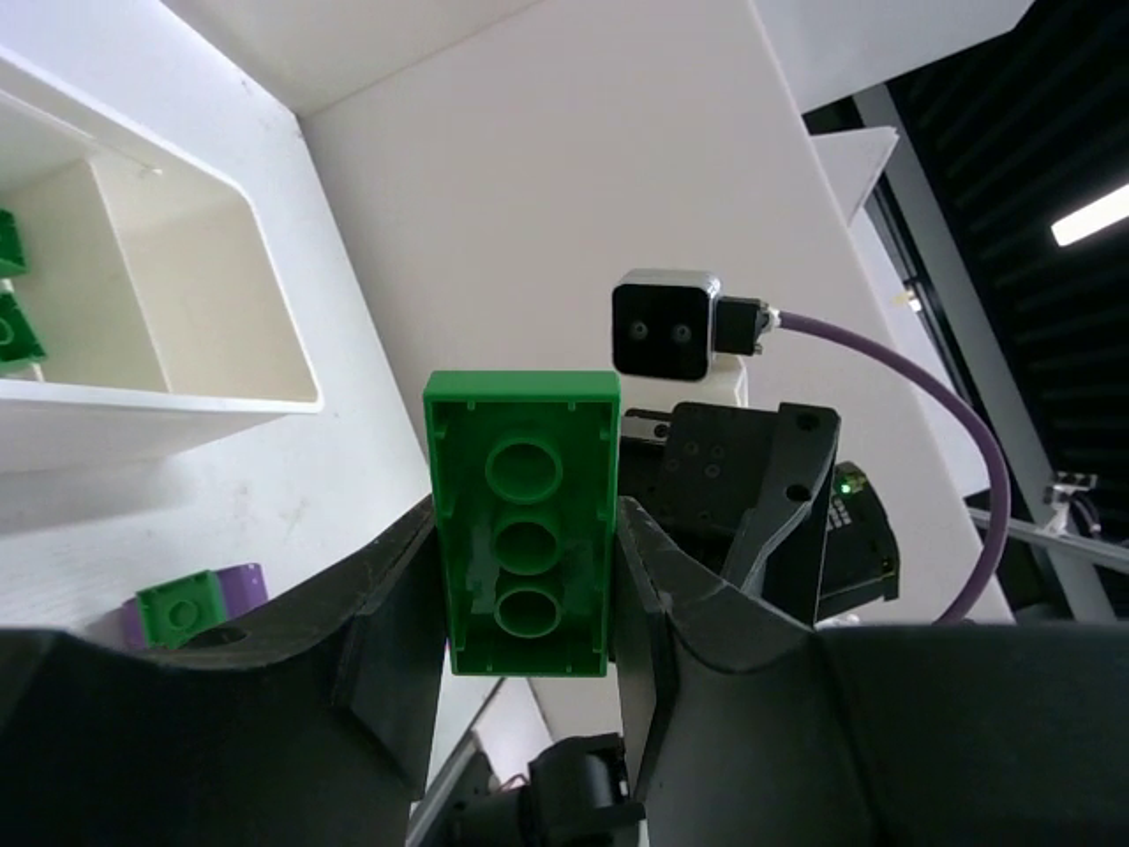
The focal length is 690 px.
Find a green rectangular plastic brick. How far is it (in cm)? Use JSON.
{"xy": [523, 442], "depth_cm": 11.5}
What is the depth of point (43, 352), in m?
0.297
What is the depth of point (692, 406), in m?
0.271
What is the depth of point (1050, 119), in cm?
257.2
